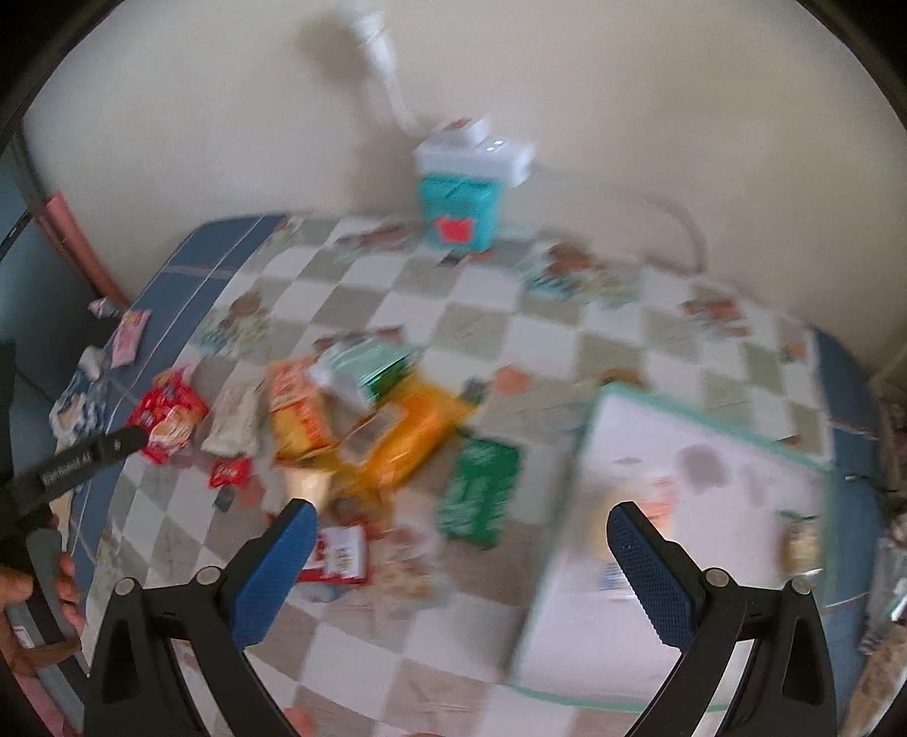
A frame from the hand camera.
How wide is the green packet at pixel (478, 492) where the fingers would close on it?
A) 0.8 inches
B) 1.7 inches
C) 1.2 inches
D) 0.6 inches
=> B)
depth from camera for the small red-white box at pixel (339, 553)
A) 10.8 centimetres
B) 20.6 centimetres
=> B)
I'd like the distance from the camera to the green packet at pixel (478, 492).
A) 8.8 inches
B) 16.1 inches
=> A)
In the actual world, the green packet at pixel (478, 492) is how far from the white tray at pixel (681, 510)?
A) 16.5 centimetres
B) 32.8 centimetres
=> A)
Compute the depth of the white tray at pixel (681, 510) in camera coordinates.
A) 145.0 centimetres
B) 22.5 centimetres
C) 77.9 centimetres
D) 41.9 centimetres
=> B)
